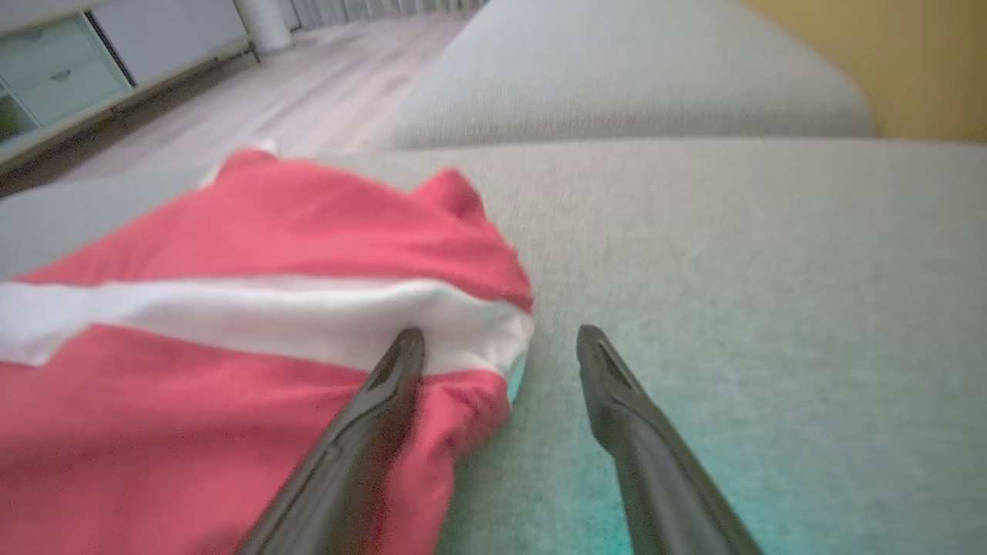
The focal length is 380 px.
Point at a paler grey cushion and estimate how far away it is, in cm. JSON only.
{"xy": [560, 70], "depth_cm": 43.1}
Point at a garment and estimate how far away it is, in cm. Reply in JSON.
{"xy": [197, 338], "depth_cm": 9.1}
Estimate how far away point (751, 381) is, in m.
0.116
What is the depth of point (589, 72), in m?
0.422
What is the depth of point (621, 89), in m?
0.396
